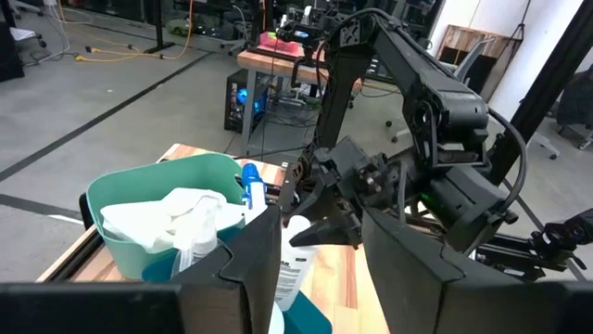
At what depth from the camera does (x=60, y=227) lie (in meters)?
1.58

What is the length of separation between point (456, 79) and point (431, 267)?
0.36 m

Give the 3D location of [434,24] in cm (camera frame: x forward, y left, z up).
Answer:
(439.9, -200.7, 214.7)

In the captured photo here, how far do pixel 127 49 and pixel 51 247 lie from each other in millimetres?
3642

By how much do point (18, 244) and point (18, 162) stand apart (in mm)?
788

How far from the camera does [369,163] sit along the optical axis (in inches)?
12.09

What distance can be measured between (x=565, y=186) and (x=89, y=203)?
3.97 meters

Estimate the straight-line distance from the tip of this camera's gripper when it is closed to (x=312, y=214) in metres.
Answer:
0.28

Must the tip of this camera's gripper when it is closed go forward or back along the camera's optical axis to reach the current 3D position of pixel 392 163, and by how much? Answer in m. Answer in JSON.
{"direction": "forward", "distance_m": 0.241}

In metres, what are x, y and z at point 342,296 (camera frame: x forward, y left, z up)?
(0.560, -0.082, -0.237)

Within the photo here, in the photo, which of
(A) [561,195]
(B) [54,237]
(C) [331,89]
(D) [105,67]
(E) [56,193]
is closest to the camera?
(C) [331,89]

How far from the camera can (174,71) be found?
384.5 centimetres

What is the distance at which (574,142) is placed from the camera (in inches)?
155.13

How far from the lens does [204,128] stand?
274.5 centimetres

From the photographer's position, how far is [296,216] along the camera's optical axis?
375 mm

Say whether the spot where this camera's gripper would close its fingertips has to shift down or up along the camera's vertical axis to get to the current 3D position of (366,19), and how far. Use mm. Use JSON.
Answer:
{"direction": "up", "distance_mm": 240}

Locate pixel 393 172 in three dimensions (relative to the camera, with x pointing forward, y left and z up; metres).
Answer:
(0.343, -0.109, -0.002)

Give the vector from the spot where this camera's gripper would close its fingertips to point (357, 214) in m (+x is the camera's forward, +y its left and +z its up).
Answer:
(0.229, -0.056, -0.031)

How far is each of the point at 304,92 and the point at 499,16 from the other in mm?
3078

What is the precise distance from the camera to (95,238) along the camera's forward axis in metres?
0.55

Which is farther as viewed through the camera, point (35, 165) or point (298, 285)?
point (35, 165)

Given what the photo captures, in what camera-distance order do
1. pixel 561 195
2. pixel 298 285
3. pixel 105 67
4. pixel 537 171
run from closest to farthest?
pixel 298 285, pixel 561 195, pixel 537 171, pixel 105 67

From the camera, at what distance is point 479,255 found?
0.72 metres

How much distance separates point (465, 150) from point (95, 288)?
1.219 feet

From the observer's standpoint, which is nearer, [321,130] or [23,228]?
[321,130]

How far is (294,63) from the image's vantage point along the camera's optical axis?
1.85 m

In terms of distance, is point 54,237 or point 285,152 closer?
point 54,237
